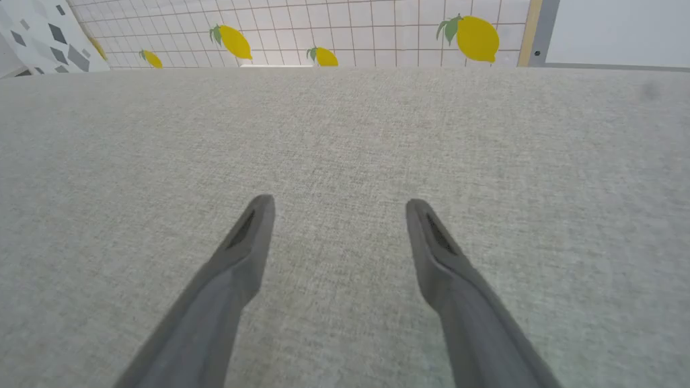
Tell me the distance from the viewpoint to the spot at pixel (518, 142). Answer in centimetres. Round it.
16

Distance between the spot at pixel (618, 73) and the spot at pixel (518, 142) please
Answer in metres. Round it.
0.11

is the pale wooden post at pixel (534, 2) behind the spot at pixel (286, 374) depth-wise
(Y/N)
Y.

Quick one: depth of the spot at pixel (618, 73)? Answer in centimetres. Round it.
21

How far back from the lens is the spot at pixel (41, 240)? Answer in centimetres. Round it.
15

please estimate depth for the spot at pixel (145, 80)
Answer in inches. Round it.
12

